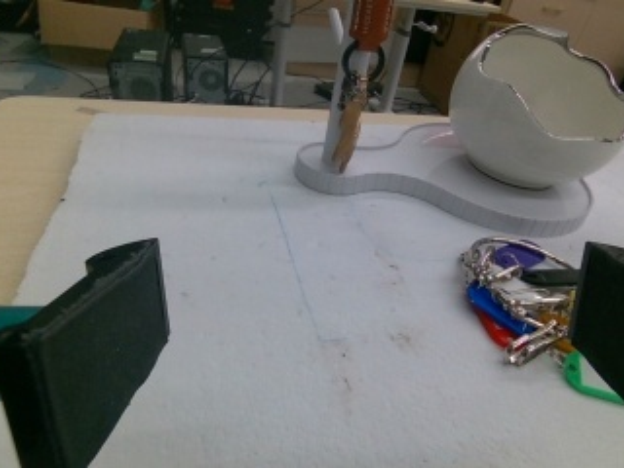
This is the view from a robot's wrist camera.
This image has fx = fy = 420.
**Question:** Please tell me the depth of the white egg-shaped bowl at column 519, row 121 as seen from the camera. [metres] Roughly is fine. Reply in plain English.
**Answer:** The white egg-shaped bowl at column 519, row 121 has a depth from the camera of 0.29 m.

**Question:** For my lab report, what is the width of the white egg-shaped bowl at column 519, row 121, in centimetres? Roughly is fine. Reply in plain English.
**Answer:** Width-wise, the white egg-shaped bowl at column 519, row 121 comes in at 13 cm.

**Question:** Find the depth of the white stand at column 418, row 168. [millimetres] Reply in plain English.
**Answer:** From the lens, the white stand at column 418, row 168 is about 335 mm away.

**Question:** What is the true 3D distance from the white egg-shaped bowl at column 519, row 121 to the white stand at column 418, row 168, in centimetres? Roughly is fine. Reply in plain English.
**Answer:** The segment joining the white egg-shaped bowl at column 519, row 121 and the white stand at column 418, row 168 has a length of 8 cm.

